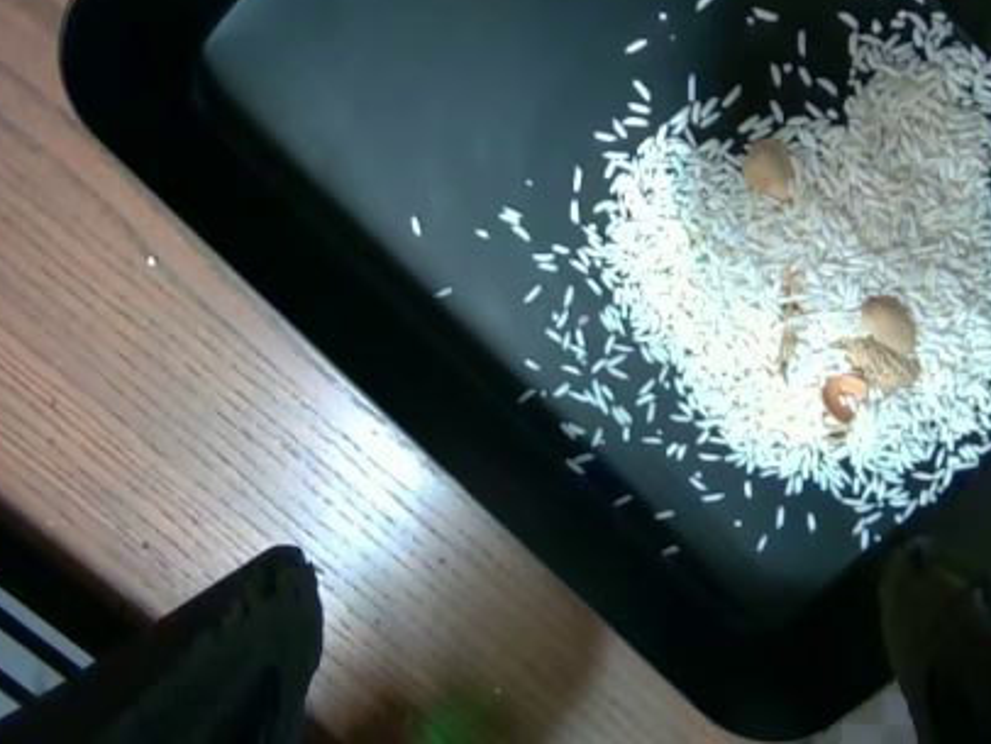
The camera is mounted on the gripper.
Q1. fingertips to the black tray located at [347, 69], forward component along the tool axis only?
[A] 9.2 cm
[B] 16.2 cm
A1. [B] 16.2 cm

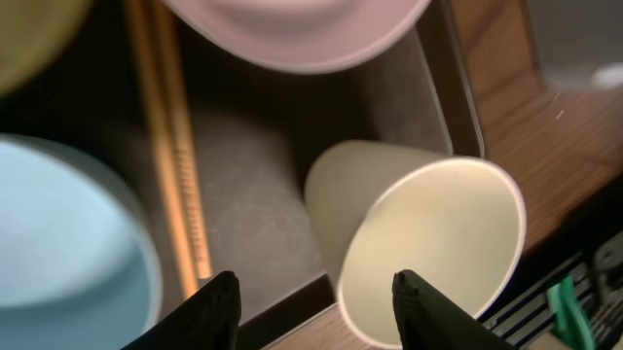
Q2. fingertips to the light blue bowl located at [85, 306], forward component along the tool axis only?
[A] 15.4 cm
[B] 7.9 cm
[C] 4.0 cm
A2. [C] 4.0 cm

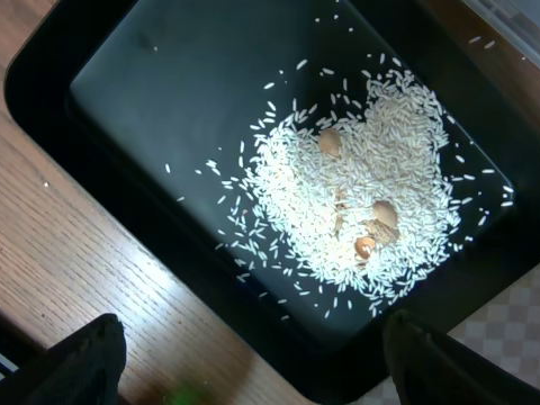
Q3. fingertips to the black tray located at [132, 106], forward component along the tool axis only?
[A] 76.8 cm
[B] 16.1 cm
[C] 7.4 cm
[D] 35.1 cm
A3. [B] 16.1 cm

